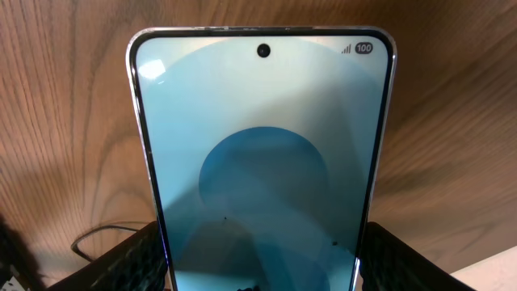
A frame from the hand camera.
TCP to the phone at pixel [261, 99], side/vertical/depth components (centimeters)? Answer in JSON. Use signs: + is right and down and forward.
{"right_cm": 0.1, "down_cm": -5.2, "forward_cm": 0.0}

